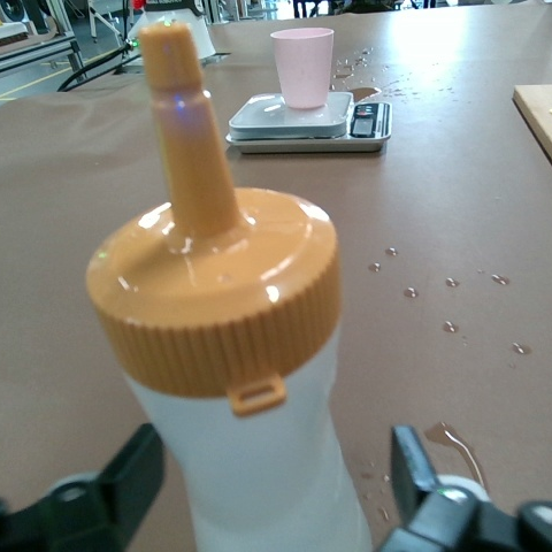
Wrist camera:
How far does the hand need to go straight ahead to be even with the scale at (x=265, y=127)?
[1] 20cm
[2] 79cm
[3] 40cm
[4] 10cm
Answer: [3] 40cm
alignment move for the scale at (x=265, y=127)?
[1] right by 4cm, then down by 20cm
[2] left by 4cm, then down by 20cm
[3] right by 4cm, then up by 20cm
[4] left by 4cm, then up by 20cm
Answer: [4] left by 4cm, then up by 20cm
